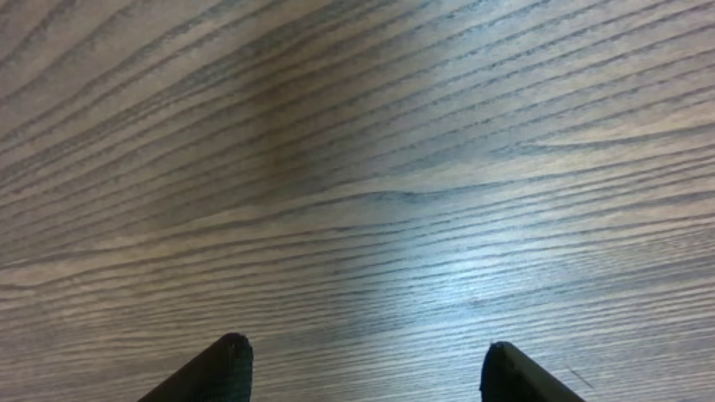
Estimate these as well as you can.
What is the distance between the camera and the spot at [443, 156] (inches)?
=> 7.4 in
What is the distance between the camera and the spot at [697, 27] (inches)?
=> 6.3 in
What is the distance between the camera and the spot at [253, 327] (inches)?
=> 9.2 in
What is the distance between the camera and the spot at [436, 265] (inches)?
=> 8.3 in
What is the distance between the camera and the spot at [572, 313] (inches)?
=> 8.6 in
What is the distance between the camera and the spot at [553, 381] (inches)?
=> 2.8 in
